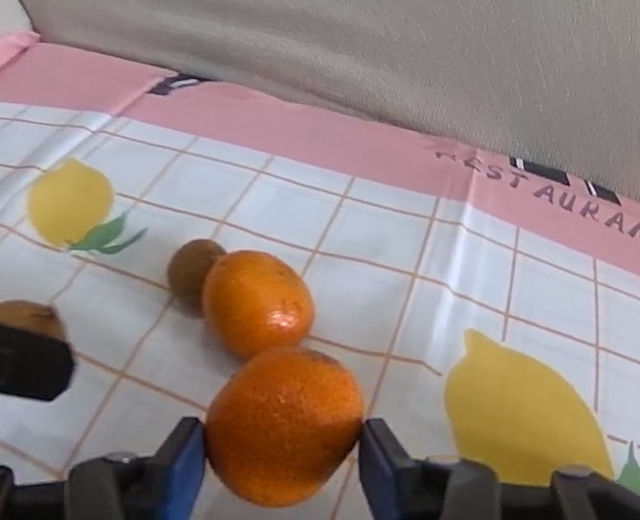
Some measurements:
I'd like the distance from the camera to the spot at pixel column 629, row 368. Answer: 26.8 centimetres
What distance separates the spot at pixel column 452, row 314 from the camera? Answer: 27.5 centimetres
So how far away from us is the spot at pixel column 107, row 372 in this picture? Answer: 23.6 centimetres
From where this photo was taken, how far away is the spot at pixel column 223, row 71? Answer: 46.3 centimetres
